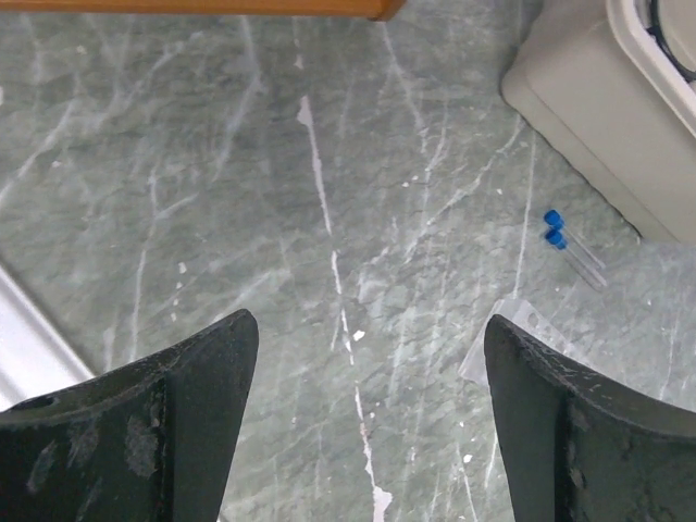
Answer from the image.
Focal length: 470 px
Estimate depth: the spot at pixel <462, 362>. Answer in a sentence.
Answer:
It's 37.8 cm away.
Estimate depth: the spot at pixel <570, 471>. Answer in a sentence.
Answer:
It's 7.5 cm away.
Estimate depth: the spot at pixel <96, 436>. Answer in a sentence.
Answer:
It's 7.0 cm away.
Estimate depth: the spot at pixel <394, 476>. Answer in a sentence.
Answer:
It's 35.0 cm away.
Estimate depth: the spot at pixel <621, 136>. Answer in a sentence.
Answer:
It's 34.9 cm away.
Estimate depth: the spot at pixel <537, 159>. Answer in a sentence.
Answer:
It's 42.0 cm away.
